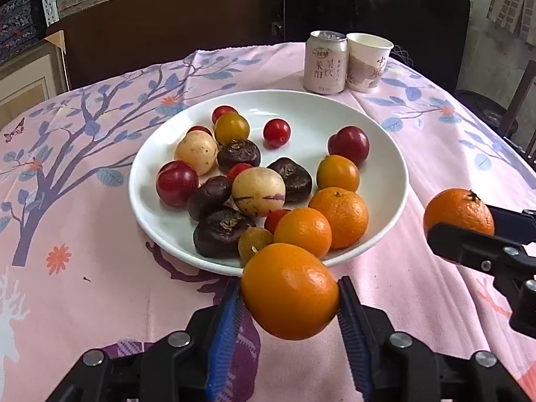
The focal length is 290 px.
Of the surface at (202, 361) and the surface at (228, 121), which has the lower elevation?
It's the surface at (228, 121).
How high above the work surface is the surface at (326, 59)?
It's 5.1 cm up.
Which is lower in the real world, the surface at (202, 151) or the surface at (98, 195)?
The surface at (98, 195) is lower.
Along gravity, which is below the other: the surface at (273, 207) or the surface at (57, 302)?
It's the surface at (57, 302).
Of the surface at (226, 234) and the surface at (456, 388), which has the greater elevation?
The surface at (456, 388) is higher.
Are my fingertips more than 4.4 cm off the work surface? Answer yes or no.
yes
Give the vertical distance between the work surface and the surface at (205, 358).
It's 11.2 cm up.
